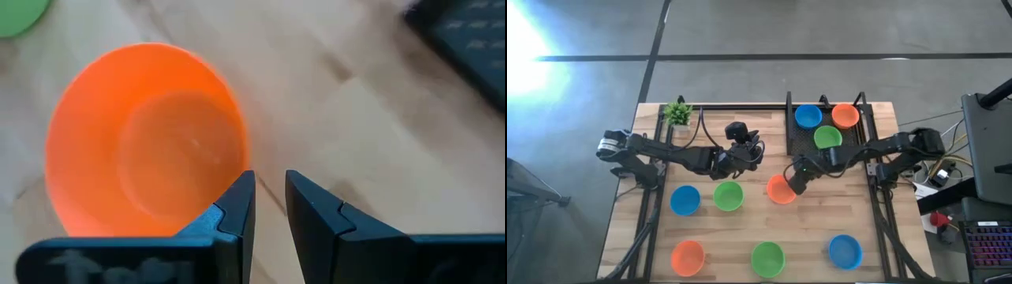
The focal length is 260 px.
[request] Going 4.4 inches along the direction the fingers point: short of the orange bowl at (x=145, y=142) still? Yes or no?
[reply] No
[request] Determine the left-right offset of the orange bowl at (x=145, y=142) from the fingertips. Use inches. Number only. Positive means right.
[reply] -3
